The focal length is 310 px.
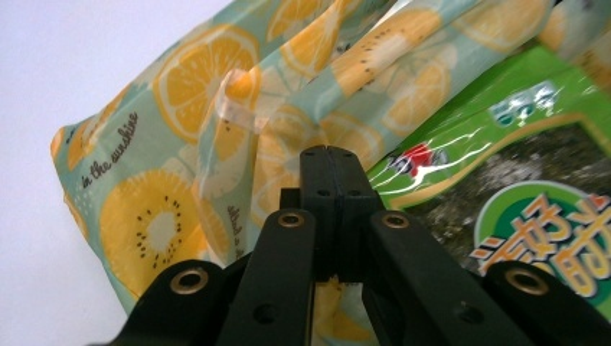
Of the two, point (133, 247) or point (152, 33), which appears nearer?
point (133, 247)

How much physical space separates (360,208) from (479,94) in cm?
8.6

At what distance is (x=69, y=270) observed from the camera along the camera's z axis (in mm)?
139

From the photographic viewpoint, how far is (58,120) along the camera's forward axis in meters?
0.173

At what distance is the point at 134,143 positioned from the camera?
4.79 inches

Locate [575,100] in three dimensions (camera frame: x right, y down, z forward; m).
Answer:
(0.108, -0.029, 0.123)

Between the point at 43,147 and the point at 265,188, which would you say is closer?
the point at 265,188

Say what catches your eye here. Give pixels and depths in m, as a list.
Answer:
- bag (218,130): 0.114 m
- packet (506,179): 0.116 m

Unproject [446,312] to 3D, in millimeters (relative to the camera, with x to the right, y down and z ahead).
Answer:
(22, 22, 48)

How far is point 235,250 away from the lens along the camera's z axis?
4.33 inches

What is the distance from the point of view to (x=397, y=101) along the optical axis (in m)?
0.109

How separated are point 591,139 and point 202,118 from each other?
15.2cm

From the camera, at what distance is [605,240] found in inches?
4.18

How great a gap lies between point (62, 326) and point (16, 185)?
0.080 m

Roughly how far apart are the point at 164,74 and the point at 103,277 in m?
0.093

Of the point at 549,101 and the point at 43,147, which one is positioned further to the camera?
the point at 43,147

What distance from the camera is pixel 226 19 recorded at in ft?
0.415

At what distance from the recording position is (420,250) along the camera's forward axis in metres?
0.064
